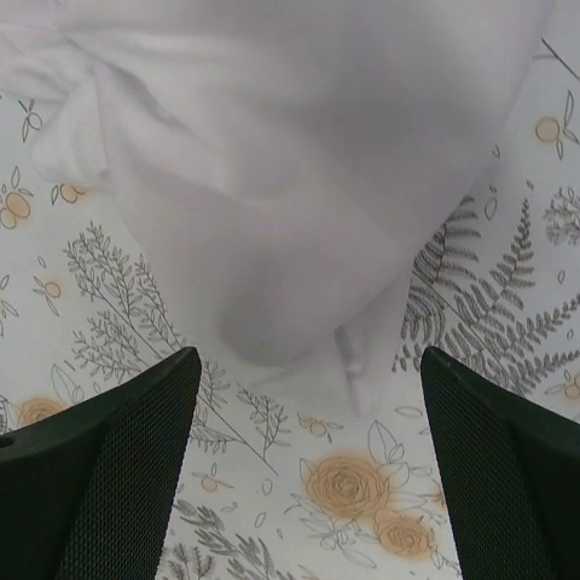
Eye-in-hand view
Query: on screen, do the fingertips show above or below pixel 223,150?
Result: Below
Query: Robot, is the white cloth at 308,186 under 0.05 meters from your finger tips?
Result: No
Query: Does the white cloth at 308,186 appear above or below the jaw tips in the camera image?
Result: Above
